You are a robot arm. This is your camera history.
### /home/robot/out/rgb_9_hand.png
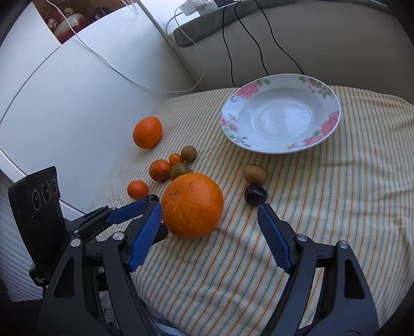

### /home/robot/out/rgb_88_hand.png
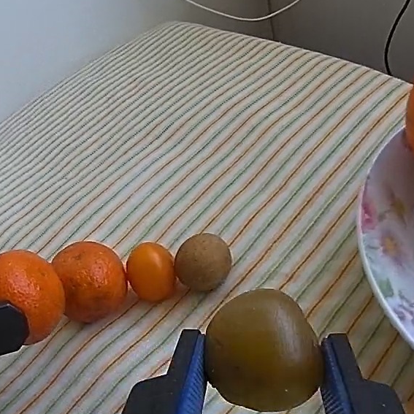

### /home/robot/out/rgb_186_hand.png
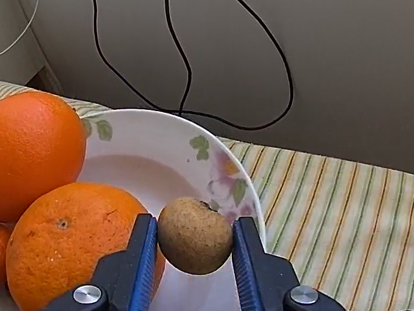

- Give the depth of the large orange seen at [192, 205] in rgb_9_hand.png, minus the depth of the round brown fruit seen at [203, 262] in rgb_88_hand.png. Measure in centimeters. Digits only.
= -5.6
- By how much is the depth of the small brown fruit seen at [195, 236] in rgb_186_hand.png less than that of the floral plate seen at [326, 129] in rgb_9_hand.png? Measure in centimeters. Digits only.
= 3.3
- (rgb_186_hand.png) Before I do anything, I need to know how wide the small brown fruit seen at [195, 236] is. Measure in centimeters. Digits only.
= 2.7
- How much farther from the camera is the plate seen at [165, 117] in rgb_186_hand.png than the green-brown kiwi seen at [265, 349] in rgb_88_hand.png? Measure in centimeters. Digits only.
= 9.8
